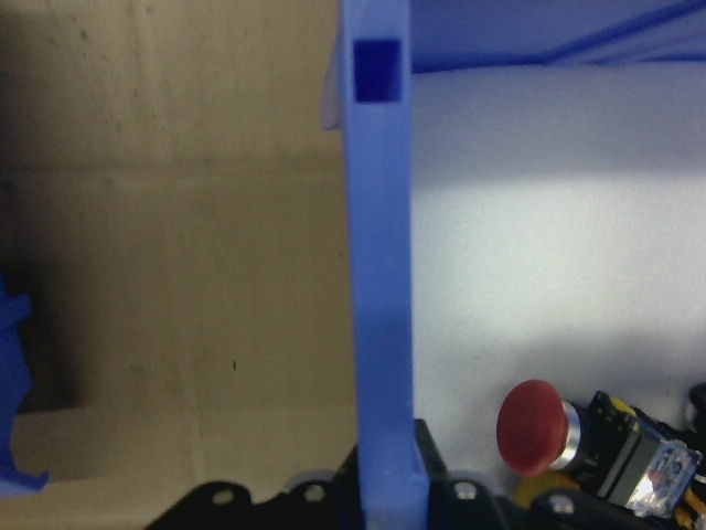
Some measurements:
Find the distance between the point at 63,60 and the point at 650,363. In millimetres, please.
389 mm
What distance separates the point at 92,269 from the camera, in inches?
12.3 in
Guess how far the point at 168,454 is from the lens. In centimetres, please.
34.2 cm
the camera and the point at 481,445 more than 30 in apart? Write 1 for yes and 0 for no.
0
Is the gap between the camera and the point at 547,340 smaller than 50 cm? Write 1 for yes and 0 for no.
1
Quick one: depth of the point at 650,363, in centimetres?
31.3 cm
